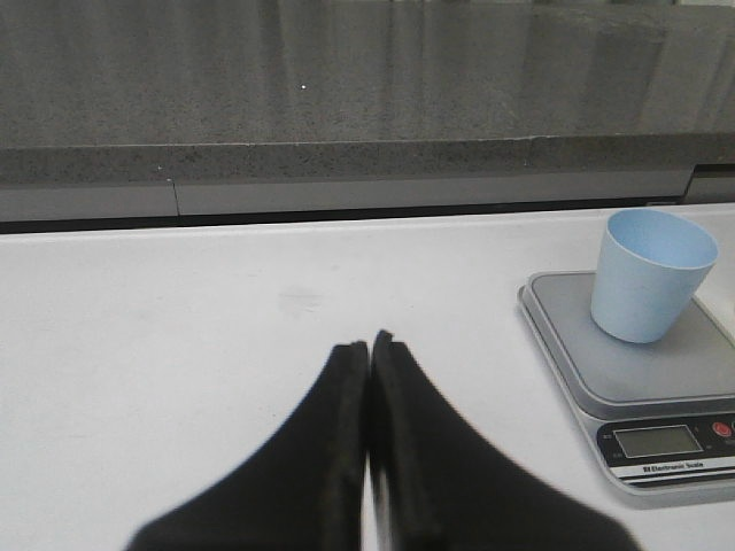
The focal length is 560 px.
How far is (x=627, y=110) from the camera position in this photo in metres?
0.67

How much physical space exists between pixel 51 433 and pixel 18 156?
0.28 m

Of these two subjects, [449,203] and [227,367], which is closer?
[227,367]

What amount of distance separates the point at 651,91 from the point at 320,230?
1.529 feet

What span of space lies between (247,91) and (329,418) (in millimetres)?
639

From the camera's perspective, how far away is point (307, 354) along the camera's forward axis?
461 millimetres

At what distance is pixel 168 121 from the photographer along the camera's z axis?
592 mm

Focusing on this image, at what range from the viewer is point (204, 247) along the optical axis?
577 mm

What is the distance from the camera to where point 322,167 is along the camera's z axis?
1.903 feet

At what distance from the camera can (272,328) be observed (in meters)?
0.48

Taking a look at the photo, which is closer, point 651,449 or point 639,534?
point 639,534

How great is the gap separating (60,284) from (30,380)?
11.8cm

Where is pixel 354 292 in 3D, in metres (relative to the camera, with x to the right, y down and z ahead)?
(-0.013, 0.040, 0.527)

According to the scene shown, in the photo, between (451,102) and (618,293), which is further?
(451,102)

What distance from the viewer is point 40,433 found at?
0.39 m

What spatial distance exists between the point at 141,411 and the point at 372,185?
12.86 inches

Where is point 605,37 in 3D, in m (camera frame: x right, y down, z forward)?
(0.392, -0.352, 0.939)

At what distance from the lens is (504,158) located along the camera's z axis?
1.971ft

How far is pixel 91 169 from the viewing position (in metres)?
0.55

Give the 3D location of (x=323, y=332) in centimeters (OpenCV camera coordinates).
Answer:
(-3.9, 7.1, 48.2)

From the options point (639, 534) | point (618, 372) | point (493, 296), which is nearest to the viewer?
point (639, 534)

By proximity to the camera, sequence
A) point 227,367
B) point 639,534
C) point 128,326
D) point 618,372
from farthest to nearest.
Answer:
point 128,326, point 227,367, point 618,372, point 639,534

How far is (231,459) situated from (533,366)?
0.798 ft
